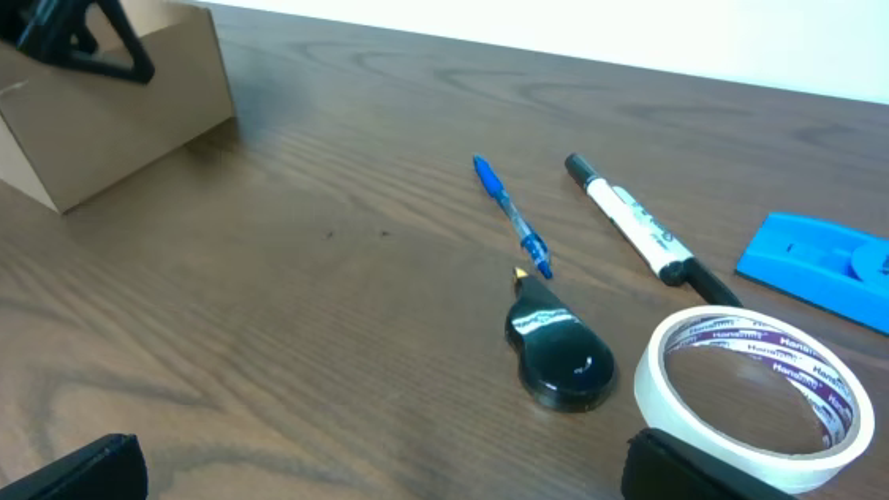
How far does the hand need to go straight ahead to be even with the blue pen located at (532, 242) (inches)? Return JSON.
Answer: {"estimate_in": 10}
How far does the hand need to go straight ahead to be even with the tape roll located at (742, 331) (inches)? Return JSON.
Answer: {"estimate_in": 6}
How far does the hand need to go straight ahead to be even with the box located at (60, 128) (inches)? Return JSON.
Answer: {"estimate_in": 12}
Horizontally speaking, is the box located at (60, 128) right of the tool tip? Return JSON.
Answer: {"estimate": false}
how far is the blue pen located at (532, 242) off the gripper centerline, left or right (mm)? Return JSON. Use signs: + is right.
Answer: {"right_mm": 98}
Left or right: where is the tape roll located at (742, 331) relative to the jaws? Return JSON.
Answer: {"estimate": "right"}
